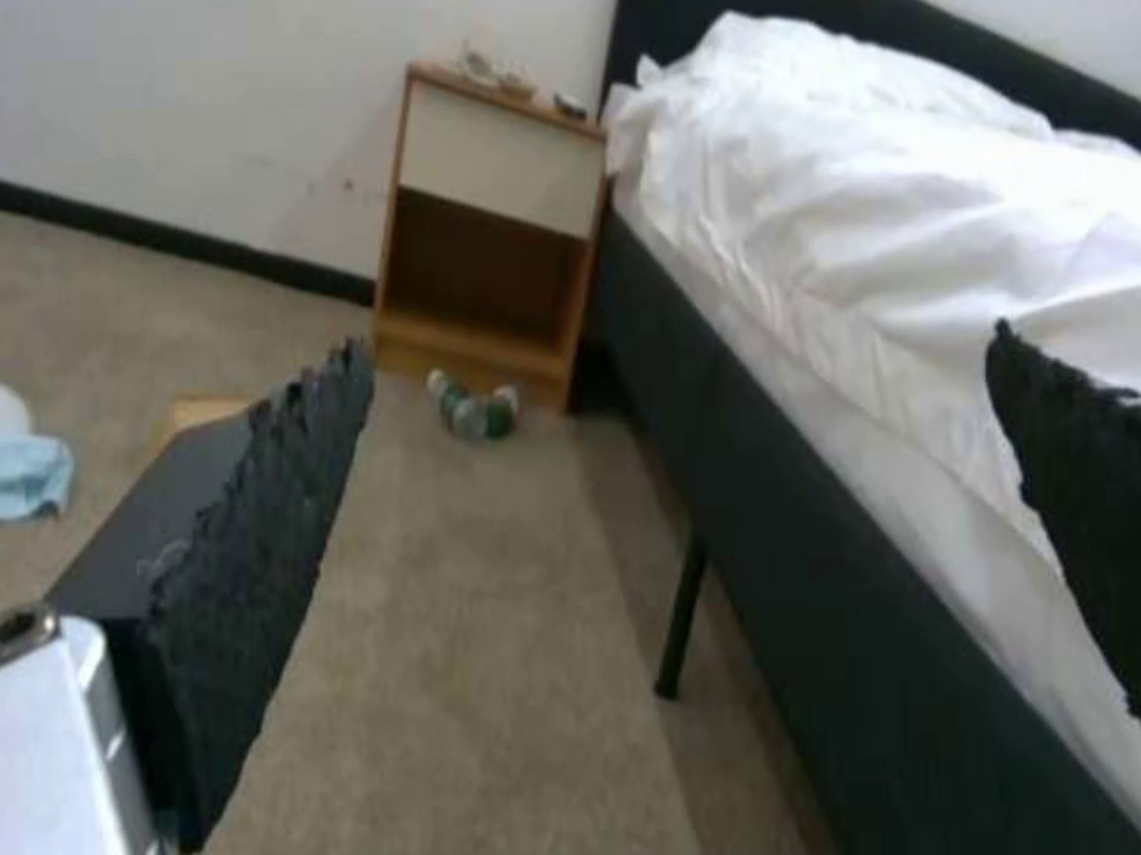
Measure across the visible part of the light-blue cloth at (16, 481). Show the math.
Physical size ≈ 8.8 cm
Edge pixels: (11, 435), (21, 518)
Size in the image = √((21 - 11)² + (518 - 435)²) = 84 px
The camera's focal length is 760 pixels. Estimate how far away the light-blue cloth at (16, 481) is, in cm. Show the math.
Distance from the camera = focal length · physical size / size in the image = 760 · 8.8 / 84 = 79.6 cm
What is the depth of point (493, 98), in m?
1.371
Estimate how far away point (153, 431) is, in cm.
104.3
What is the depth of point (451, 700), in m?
0.797
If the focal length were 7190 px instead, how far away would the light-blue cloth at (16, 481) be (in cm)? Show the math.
Distance from the camera = focal length · physical size / size in the image = 7190 · 8.8 / 84 = 753.2 cm
